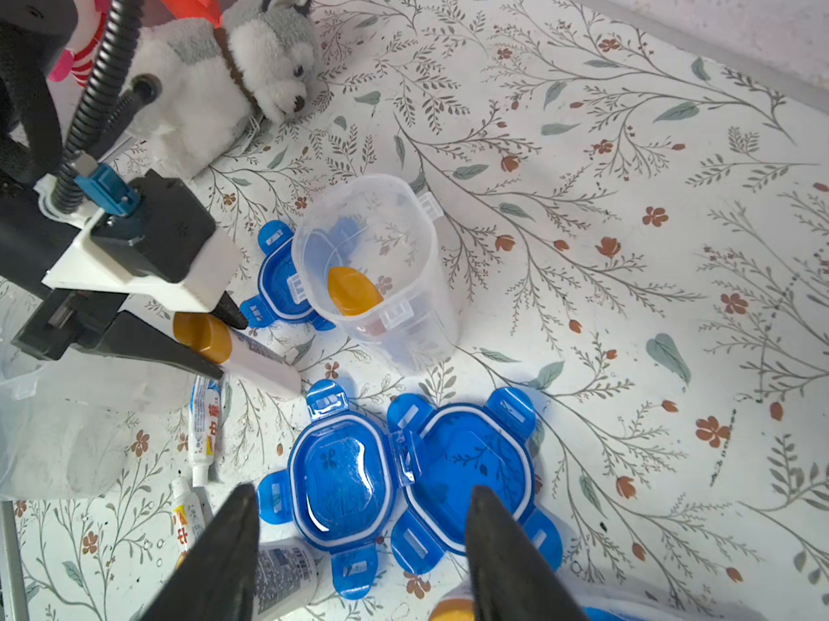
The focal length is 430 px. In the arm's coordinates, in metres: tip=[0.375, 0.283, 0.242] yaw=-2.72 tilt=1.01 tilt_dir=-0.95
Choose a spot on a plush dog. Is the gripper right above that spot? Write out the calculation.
Plush dog: at (244, 67)
Going straight down, the gripper lands at: (466, 526)
Offset right in the picture ≈ -0.174 m
Offset up in the picture ≈ 0.381 m
Picture right, in the arm's axes = (cos(yaw), sin(yaw)) = (cos(-2.72), sin(-2.72)) = (-0.912, -0.409)
Picture up, in the arm's axes = (-sin(yaw), cos(yaw)) = (0.409, -0.912)
Move = offset right × picture right + offset up × picture up = -0.174 × (-0.912, -0.409) + 0.381 × (0.409, -0.912) = (0.315, -0.276) m
New position = tip + move = (0.375, 0.283) + (0.315, -0.276) = (0.690, 0.007) m
Distance to move = √(0.315² + (-0.276)²) = 0.419 m
Lined up (within 0.02 m)? 0.419 ≥ 0.02, so no
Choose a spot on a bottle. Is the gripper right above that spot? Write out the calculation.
Bottle: at (201, 331)
Going straight down, the gripper lands at: (466, 526)
Offset right in the picture ≈ -0.127 m
Offset up in the picture ≈ 0.089 m
Picture right, in the arm's axes = (cos(yaw), sin(yaw)) = (cos(-2.72), sin(-2.72)) = (-0.912, -0.409)
Picture up, in the arm's axes = (-sin(yaw), cos(yaw)) = (0.409, -0.912)
Move = offset right × picture right + offset up × picture up = -0.127 × (-0.912, -0.409) + 0.089 × (0.409, -0.912) = (0.152, -0.029) m
New position = tip + move = (0.375, 0.283) + (0.152, -0.029) = (0.527, 0.254) m
Distance to move = √(0.152² + (-0.029)²) = 0.155 m
Lined up (within 0.02 m)? 0.155 ≥ 0.02, so no
